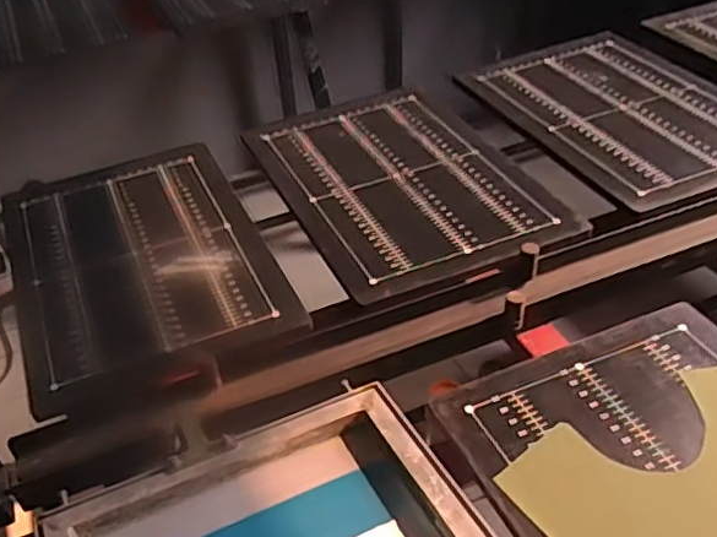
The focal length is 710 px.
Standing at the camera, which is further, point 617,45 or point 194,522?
point 617,45

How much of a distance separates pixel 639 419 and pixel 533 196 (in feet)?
1.54

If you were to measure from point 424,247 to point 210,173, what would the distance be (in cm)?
43.6

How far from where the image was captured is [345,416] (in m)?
0.80

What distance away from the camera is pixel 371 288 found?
103.5cm

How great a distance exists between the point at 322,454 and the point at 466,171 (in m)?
0.65

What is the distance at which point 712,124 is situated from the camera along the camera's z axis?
1318 millimetres

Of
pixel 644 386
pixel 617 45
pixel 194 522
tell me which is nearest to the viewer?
pixel 194 522

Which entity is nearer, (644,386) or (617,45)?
(644,386)

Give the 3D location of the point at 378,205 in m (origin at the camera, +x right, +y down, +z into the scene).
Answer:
(0.030, -0.098, 1.194)

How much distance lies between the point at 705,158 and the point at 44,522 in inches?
44.56

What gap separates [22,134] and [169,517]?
1.79 meters

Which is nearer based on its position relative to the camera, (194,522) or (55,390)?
(194,522)

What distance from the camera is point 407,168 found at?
125.9 centimetres

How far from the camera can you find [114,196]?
4.168ft

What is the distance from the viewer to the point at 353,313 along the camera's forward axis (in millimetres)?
1004

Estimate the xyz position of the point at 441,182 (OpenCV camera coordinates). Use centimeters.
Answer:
(13.7, -13.8, 122.6)

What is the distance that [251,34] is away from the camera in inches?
94.11

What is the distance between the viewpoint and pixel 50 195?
50.52 inches

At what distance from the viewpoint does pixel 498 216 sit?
1150 millimetres

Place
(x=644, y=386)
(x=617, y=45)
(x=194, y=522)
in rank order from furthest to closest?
(x=617, y=45)
(x=644, y=386)
(x=194, y=522)

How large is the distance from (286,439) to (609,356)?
1.366 feet

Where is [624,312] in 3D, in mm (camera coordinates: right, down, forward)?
(708, 126, 1930)
